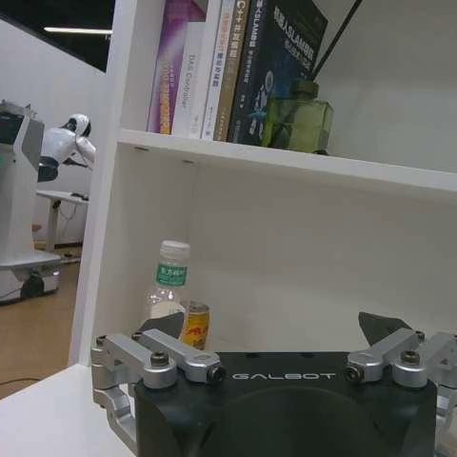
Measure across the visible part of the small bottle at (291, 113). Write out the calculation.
Physical span ≈ 9.6 cm
Opposite edges: (266, 110), (331, 120)
Span in pixels = √((331 - 266)² + (120 - 110)²) = 66 px
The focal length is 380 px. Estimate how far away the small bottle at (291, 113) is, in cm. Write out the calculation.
Depth = focal length × physical span / span in pixels = 380 × 9.6 / 66 = 55.3 cm
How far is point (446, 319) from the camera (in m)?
0.60
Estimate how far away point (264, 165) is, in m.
0.47
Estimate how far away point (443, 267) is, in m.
0.59
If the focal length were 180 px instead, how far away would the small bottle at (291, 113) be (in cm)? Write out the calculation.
Depth = focal length × physical span / span in pixels = 180 × 9.6 / 66 = 26.2 cm
